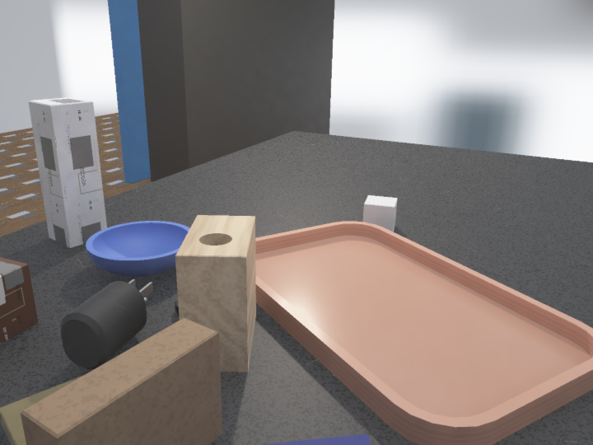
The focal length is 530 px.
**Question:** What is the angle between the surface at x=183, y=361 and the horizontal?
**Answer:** roughly 89 degrees

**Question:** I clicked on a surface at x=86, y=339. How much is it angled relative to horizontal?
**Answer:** roughly 90 degrees

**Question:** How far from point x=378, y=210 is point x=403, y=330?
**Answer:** roughly 18 cm

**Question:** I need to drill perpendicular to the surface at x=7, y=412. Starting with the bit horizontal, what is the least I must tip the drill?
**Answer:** roughly 89 degrees

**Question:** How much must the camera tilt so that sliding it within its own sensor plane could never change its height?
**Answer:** roughly 70 degrees

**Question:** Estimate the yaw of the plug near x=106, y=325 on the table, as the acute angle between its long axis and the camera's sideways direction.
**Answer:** roughly 74 degrees

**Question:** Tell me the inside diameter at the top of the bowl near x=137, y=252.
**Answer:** roughly 7 cm

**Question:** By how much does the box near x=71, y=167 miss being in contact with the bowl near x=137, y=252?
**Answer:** roughly 4 cm

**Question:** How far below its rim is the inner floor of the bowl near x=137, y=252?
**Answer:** roughly 2 cm

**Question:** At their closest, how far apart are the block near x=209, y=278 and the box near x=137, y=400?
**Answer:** roughly 4 cm

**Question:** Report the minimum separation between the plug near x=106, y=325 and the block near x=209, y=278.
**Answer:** roughly 3 cm

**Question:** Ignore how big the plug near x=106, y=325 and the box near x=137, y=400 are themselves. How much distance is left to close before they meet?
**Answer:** roughly 6 cm

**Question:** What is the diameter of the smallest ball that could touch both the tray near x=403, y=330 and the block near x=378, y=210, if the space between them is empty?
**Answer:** roughly 1 cm

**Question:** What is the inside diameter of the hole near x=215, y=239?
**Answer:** roughly 2 cm

